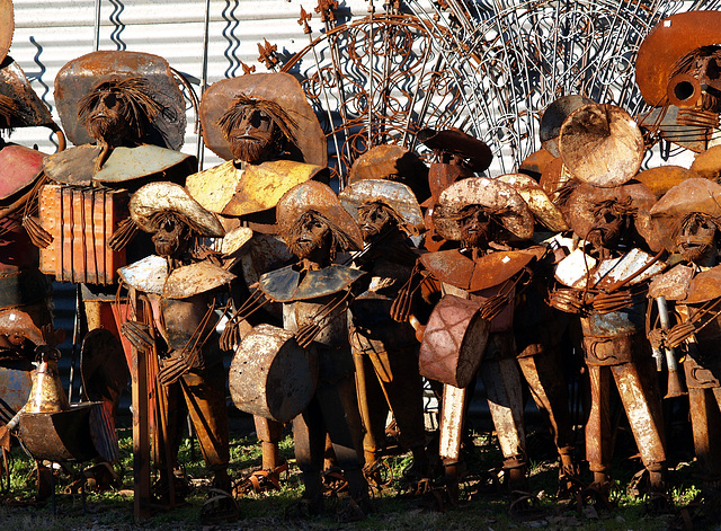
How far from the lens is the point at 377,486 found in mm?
12539

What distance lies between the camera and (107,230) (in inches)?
501

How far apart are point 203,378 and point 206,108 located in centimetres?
268

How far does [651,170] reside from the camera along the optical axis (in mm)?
12937

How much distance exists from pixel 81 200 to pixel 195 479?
2.14 m

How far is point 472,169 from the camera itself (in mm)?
13531

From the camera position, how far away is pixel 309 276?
440 inches

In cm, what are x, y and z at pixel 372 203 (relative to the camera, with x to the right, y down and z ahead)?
(7, -39, 1245)

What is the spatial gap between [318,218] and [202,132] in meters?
2.87

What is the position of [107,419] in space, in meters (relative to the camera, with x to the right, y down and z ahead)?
(-1.55, 0.95, 12.10)

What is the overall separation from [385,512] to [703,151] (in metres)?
3.24

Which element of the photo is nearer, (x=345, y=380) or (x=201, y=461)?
(x=345, y=380)

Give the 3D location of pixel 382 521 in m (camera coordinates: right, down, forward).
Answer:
(0.12, 1.45, 11.20)

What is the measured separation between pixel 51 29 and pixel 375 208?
6.20m

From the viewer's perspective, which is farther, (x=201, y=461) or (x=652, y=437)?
(x=201, y=461)

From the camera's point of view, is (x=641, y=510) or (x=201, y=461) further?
(x=201, y=461)

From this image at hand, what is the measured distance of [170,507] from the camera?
11836mm

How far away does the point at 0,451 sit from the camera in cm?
1402

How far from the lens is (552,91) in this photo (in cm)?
1497

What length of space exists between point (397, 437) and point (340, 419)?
287 centimetres

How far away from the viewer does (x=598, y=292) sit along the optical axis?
1147cm
